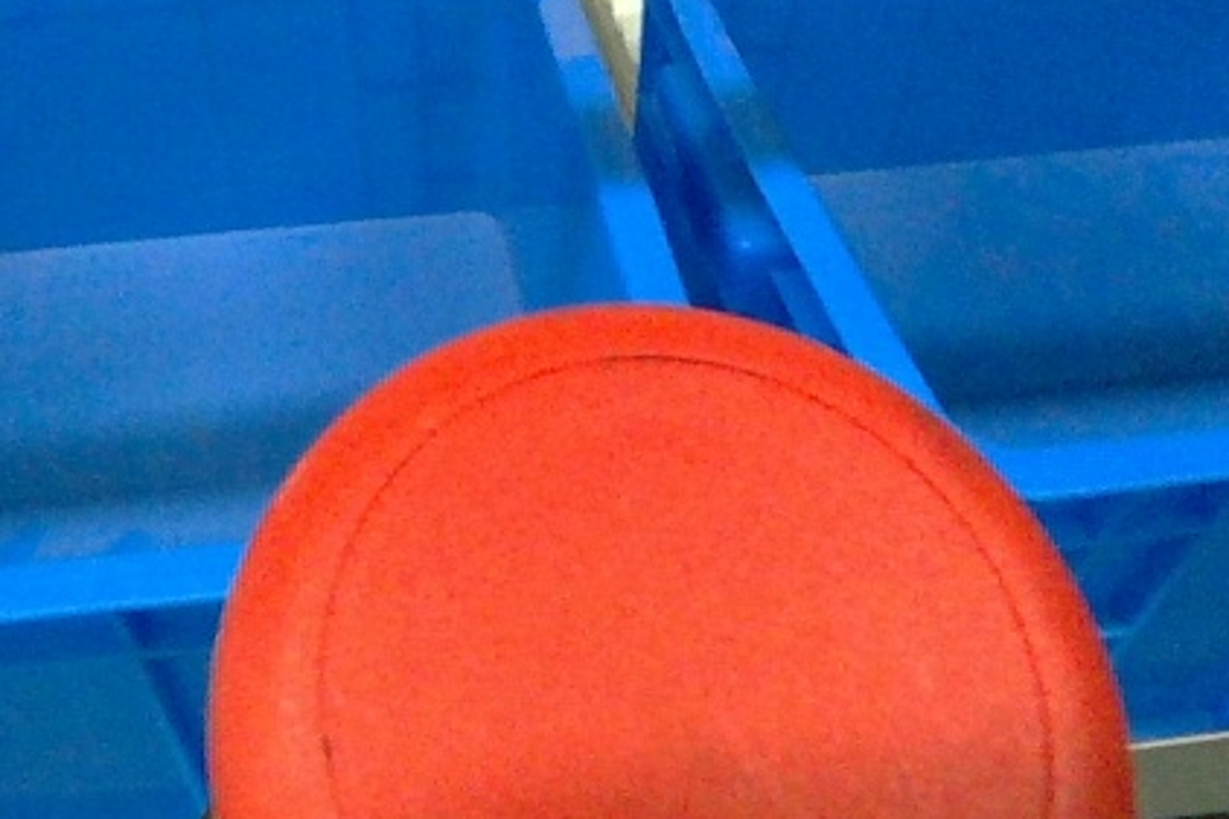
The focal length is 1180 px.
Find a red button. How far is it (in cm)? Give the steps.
Pixel: (659, 698)
Edge pixels: (216, 670), (1108, 670)
Apparent span = 1108 - 216 = 892 px
Real span ≈ 5.2 cm
Depth = focal length · real span / apparent span = 1180 · 5.2 / 892 = 6.9 cm
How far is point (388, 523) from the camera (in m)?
0.074
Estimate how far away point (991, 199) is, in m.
0.576
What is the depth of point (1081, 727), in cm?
6.5
